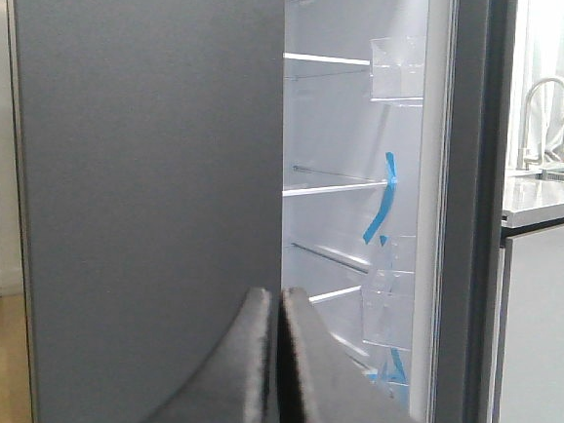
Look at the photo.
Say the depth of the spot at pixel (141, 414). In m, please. 0.675
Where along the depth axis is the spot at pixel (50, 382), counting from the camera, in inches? 23.7
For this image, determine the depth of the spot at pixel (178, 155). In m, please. 0.656
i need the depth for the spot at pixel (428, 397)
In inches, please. 33.0
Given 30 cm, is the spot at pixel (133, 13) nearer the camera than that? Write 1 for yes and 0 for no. 0
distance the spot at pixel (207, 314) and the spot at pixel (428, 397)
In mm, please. 415
